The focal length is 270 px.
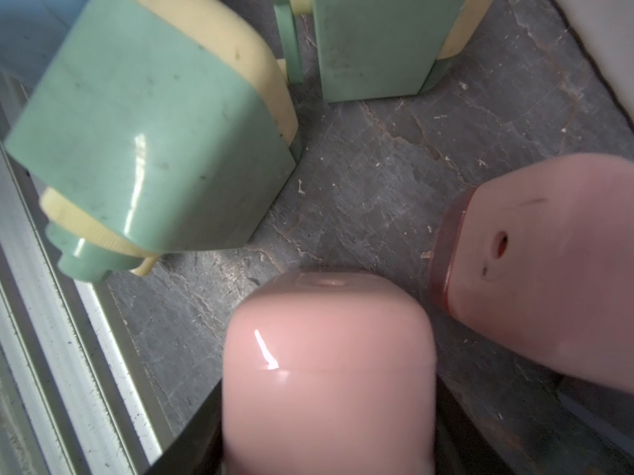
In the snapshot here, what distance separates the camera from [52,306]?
0.15 metres

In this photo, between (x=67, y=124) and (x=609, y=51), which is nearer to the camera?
(x=67, y=124)

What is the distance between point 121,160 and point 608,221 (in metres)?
0.12

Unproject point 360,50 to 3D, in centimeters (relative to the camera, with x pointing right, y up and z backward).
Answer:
(1.7, 6.8, -10.1)

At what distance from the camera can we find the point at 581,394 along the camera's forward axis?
0.380 feet

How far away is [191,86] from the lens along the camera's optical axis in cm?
6.7

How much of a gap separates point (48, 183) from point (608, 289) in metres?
0.14

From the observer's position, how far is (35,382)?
0.502 ft

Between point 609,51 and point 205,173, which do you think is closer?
point 205,173

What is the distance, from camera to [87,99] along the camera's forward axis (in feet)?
0.23

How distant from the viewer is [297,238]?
0.469 feet

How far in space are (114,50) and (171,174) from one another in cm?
3.3

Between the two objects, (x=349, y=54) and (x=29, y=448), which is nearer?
(x=349, y=54)

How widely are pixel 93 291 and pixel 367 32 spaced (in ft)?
0.59

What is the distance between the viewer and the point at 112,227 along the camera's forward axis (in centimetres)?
6.8

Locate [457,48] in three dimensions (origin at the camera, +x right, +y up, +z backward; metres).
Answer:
(0.057, 0.072, -0.103)

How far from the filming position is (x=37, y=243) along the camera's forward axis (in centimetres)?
15.6
